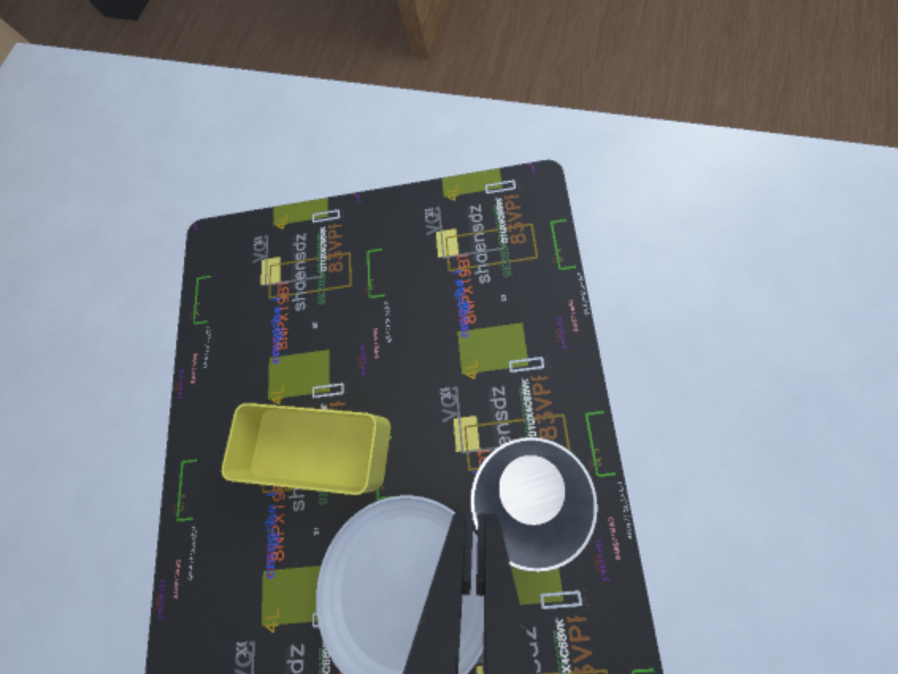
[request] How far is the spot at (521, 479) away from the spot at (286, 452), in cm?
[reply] 20 cm
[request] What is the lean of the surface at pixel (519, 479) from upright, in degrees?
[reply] 90°
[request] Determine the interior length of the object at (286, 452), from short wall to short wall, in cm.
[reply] 11 cm
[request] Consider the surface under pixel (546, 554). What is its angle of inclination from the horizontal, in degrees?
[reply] 86°
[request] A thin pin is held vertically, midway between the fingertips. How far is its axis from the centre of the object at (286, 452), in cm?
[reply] 16 cm
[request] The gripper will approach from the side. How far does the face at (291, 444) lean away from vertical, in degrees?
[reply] 90°
